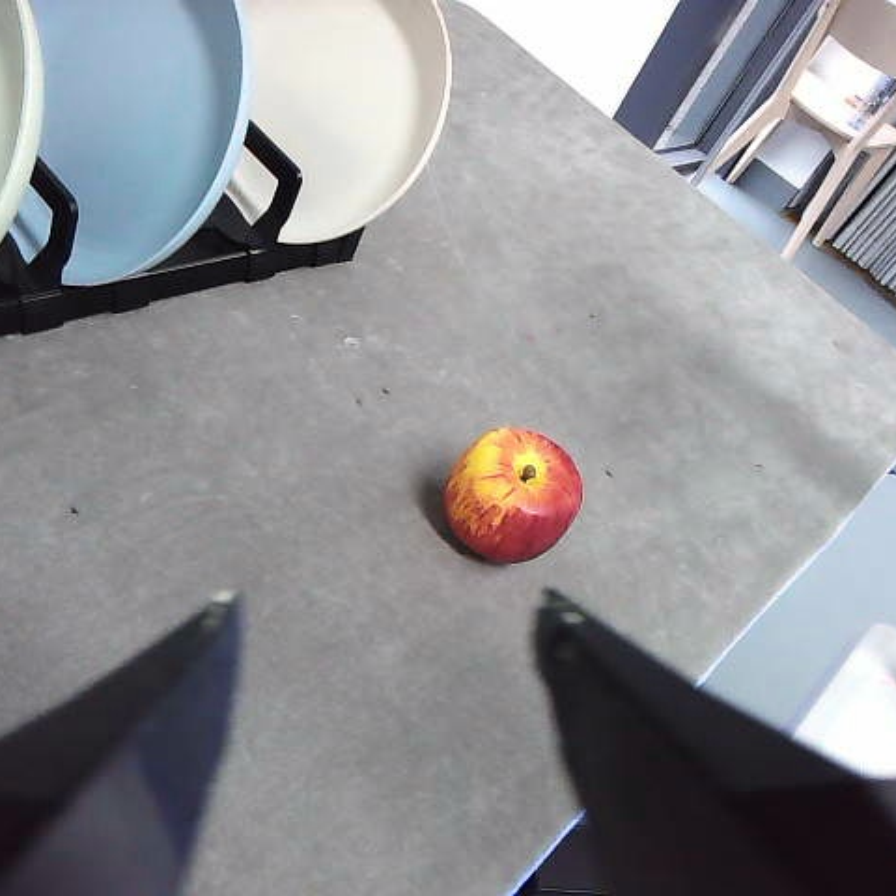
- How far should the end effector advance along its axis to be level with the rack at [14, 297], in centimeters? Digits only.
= 34.2
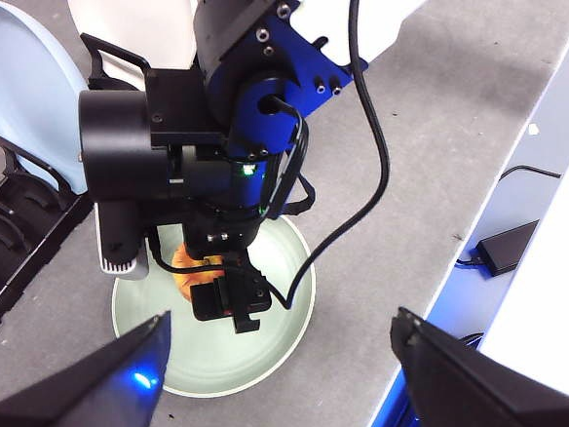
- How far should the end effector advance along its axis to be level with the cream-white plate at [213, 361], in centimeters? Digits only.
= 23.3
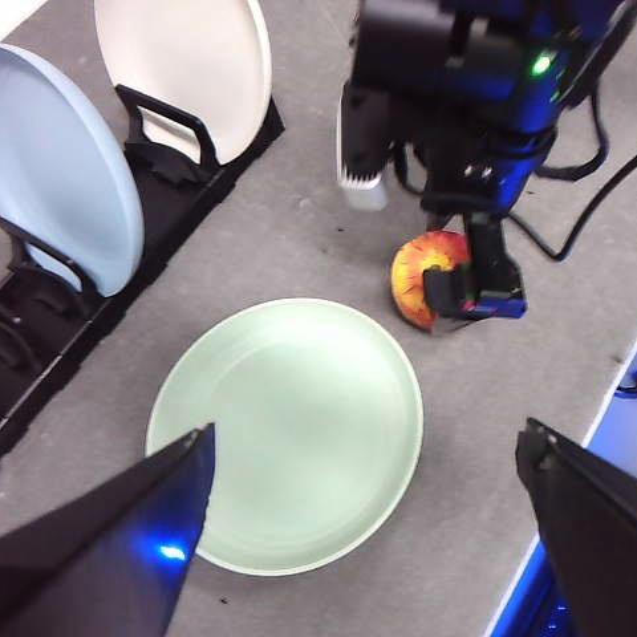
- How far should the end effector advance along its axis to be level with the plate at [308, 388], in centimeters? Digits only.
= 29.9
